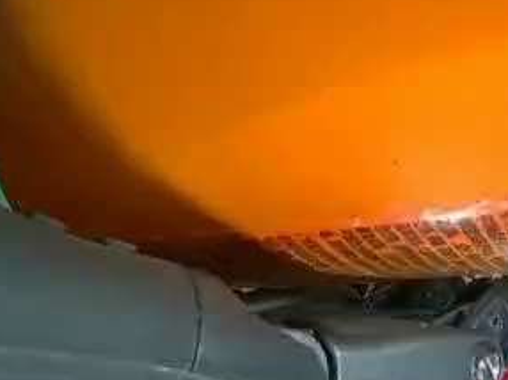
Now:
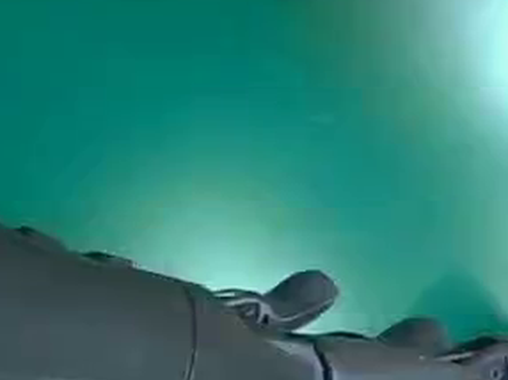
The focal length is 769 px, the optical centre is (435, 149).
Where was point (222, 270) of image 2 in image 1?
hidden
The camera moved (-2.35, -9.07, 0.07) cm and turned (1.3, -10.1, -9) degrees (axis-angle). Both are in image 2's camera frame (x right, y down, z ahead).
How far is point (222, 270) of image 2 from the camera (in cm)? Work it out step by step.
Same point in image 1: hidden, so can't triangulate
Estimated depth ≈ 38.9 cm
